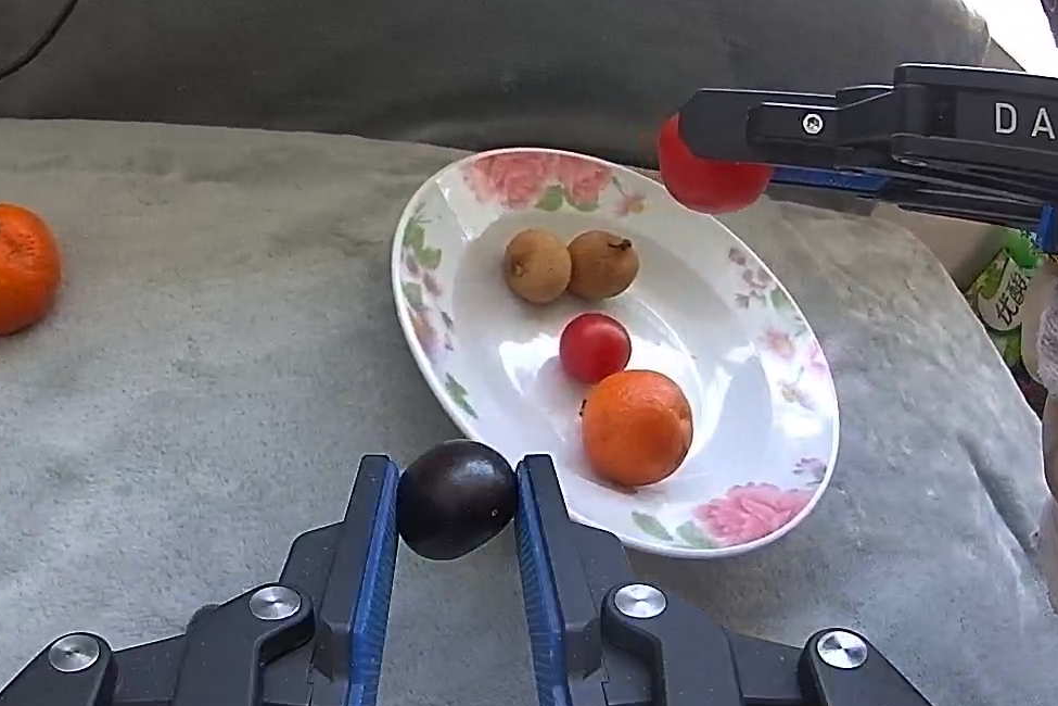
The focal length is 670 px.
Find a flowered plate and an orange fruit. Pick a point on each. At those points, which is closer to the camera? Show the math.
Flowered plate: pixel (708, 314), depth ~ 27.2 cm
Orange fruit: pixel (635, 423), depth ~ 19.1 cm
Comparison: 19.1 < 27.2
Answer: orange fruit
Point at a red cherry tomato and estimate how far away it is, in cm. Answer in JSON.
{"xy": [714, 187], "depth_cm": 17.1}
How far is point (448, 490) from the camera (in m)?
0.12
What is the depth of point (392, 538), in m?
0.10
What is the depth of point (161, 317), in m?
0.20
